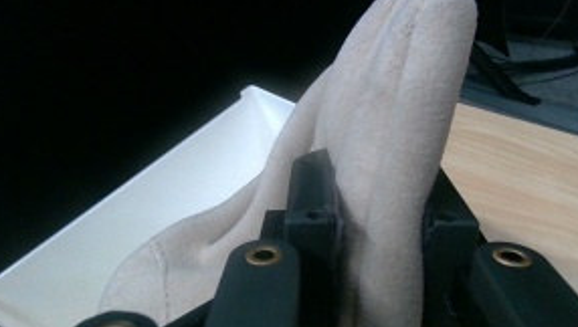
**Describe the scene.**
A black gripper holds a beige fabric item upright between its jaws. Behind it are a white box-like container and a light wood-toned surface, with a dark background beyond.

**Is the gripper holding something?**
Yes, a piece of fabric.

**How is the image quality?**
The image is somewhat soft and grainy, with a very dark area at the upper left.

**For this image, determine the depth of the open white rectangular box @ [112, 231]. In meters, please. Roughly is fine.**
Approximately 0.39 meters.

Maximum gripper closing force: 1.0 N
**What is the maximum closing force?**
The maximum gripper closing force is 1.0 N.

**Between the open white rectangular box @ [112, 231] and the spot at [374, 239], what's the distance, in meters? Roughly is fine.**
Approximately 0.35 meters.

